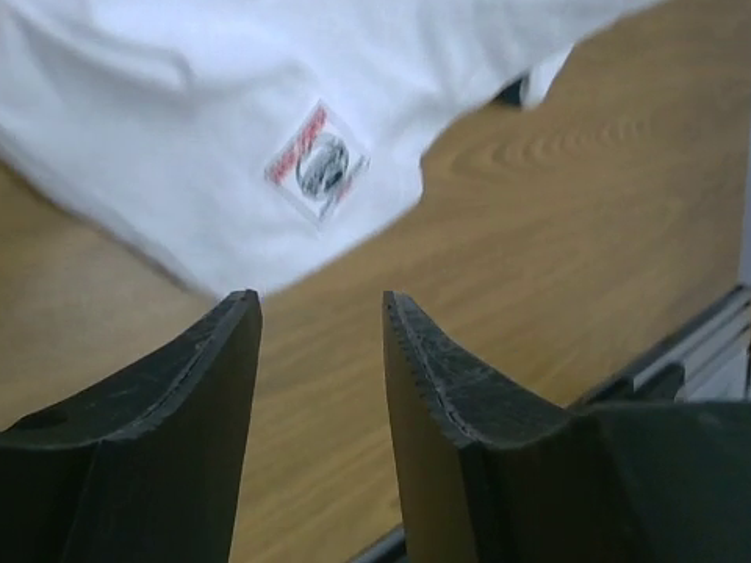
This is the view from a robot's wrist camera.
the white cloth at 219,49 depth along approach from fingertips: 0.090 m.
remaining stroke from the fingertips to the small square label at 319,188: 0.085 m.
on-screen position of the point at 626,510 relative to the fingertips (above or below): Below.
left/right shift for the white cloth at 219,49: Left by 0.034 m.
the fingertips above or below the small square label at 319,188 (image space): Below.
